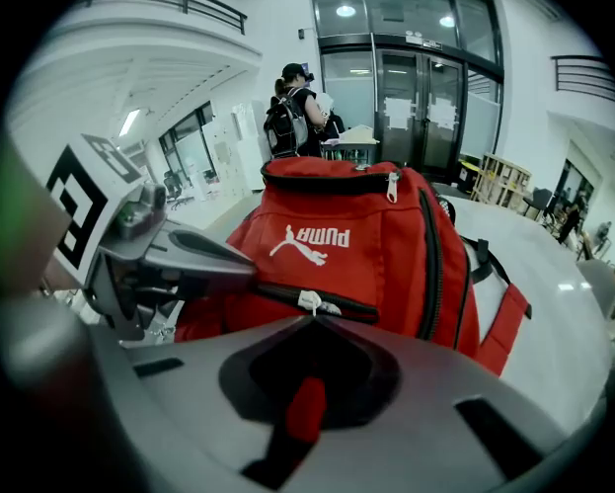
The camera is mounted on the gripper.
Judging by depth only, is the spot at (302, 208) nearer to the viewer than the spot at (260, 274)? No.
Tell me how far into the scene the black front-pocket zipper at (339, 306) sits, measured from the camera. 4.9 inches.
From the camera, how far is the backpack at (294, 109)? 30.4 inches.
